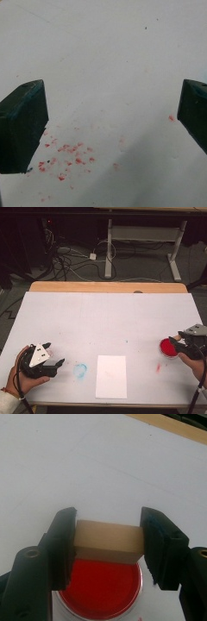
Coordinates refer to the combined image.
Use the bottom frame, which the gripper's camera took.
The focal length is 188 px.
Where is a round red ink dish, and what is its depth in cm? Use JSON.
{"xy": [100, 589], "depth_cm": 15.7}
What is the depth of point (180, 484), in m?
0.27
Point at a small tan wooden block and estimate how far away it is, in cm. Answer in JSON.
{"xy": [109, 540], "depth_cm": 9.0}
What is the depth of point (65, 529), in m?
0.08
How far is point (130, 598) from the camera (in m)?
0.15
